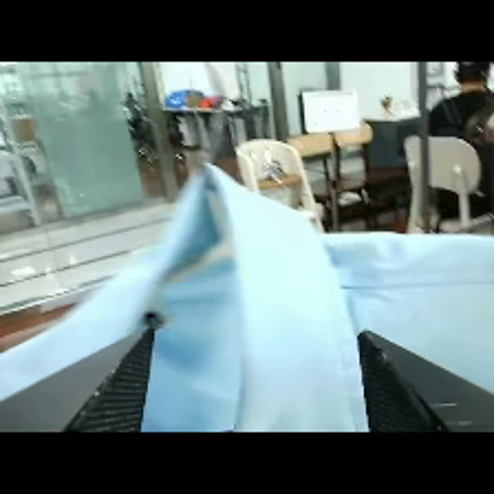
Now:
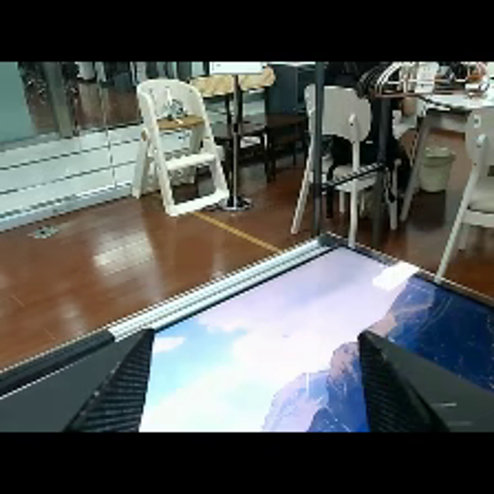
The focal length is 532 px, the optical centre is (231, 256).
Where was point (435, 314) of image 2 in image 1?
out of view
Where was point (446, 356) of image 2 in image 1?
out of view
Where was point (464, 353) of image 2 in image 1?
out of view
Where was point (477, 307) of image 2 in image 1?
out of view
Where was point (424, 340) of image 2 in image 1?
out of view
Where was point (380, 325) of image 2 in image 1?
out of view
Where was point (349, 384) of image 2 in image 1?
out of view
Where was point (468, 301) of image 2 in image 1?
out of view
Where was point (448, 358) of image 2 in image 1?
out of view
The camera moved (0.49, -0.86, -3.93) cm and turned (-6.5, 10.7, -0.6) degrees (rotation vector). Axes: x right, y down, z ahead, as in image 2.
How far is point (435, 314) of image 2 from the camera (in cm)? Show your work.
In image 1: out of view, so can't triangulate
Depth ≈ 99.0 cm
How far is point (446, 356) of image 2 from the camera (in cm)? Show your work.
In image 1: out of view, so can't triangulate
Depth ≈ 87.2 cm
